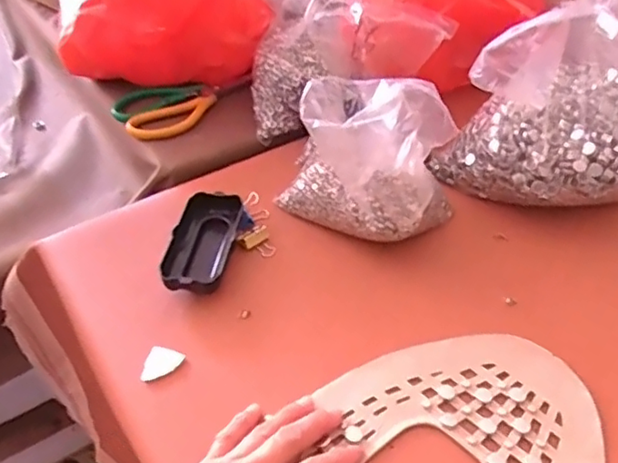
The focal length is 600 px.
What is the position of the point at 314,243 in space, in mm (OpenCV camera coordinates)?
(5, 11, 548)

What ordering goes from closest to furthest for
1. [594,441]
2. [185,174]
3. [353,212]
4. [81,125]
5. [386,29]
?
[594,441] < [353,212] < [386,29] < [185,174] < [81,125]

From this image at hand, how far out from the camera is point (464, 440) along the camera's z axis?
397mm

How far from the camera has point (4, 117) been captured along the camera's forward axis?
0.818 m

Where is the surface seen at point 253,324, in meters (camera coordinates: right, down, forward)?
(-0.045, 0.075, 0.484)

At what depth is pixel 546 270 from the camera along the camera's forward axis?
1.690 feet

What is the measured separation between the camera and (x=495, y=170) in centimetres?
53.8

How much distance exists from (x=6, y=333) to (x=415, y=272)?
47.0 cm

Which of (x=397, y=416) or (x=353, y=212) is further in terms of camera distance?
(x=353, y=212)

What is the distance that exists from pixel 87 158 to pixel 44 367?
26.2cm

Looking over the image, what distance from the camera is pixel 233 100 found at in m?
0.727

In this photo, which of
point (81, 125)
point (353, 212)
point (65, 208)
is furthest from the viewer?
point (81, 125)

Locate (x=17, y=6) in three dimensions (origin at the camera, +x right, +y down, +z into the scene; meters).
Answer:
(-0.492, -0.380, 1.014)

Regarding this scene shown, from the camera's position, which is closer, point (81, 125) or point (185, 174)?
point (185, 174)

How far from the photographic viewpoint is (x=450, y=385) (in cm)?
42.8

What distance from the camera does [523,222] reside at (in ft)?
1.842

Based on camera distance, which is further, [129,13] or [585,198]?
[129,13]

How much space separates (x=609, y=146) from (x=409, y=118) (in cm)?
17.7

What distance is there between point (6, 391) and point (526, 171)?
122.2 cm

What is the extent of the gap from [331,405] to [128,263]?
0.216m

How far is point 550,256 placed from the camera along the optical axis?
527 millimetres

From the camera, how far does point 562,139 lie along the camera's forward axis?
0.517m

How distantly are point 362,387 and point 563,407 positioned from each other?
0.455 feet
